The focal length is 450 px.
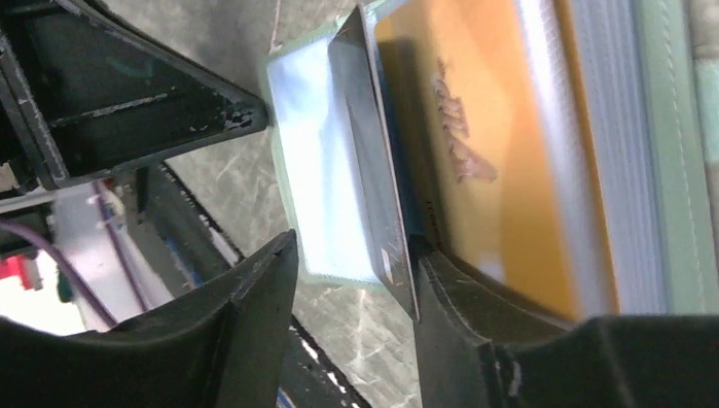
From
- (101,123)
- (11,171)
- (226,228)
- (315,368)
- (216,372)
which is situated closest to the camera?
(216,372)

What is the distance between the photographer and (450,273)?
105mm

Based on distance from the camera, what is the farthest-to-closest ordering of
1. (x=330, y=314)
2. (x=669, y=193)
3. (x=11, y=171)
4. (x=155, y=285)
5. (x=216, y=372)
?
(x=155, y=285), (x=330, y=314), (x=11, y=171), (x=669, y=193), (x=216, y=372)

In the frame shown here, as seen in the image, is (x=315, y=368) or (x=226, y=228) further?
(x=226, y=228)

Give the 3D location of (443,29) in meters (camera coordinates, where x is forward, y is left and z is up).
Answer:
(0.108, -0.021, 0.043)

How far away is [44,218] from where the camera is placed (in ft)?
2.71

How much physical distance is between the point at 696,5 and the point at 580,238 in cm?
5.3

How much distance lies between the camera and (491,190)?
112 mm

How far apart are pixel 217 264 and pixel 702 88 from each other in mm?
283

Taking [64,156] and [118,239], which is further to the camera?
[118,239]

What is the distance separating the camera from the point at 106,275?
0.58 metres

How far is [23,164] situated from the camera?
0.512 ft

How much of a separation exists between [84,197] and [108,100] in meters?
0.45

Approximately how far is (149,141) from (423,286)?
12.7 centimetres

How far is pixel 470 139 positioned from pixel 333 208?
0.09 meters

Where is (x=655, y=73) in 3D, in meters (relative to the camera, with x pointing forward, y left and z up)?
(0.096, -0.066, 0.029)

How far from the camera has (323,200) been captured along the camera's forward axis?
19.2 centimetres

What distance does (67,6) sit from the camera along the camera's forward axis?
0.494 ft

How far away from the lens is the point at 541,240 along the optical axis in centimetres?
10.4

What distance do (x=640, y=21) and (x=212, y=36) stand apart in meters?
0.20

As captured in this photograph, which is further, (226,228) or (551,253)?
(226,228)

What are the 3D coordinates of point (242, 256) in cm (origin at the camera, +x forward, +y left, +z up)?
(27.9, 7.2, -3.2)

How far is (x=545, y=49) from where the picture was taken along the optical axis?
9.2 cm
